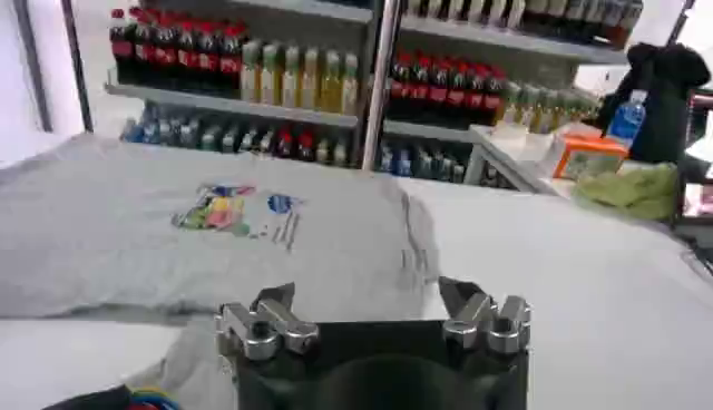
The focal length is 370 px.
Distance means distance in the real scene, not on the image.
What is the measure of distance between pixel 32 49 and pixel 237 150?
1270mm

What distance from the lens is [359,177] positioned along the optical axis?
643 mm

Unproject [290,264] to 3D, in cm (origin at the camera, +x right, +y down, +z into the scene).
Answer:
(-7.6, 5.6, 39.3)

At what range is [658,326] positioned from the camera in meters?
0.396

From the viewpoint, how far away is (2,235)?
0.366 m

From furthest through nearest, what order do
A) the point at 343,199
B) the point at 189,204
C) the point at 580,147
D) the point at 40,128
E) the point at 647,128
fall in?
the point at 40,128, the point at 647,128, the point at 580,147, the point at 343,199, the point at 189,204

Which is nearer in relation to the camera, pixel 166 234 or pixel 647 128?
pixel 166 234

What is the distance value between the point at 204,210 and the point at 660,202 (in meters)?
0.800

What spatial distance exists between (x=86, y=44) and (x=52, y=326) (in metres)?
2.067

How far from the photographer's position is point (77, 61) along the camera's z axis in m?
1.152

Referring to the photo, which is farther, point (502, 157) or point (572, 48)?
point (572, 48)

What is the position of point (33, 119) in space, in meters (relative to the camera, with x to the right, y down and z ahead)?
(-1.716, -0.481, 1.913)

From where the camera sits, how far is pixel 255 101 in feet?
4.351

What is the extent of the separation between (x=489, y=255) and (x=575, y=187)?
0.432 meters

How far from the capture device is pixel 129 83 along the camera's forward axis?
4.151 ft

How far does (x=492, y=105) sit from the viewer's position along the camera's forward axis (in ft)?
4.560

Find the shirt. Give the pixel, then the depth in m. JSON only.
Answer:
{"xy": [145, 224], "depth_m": 0.423}

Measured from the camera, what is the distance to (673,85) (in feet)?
3.864
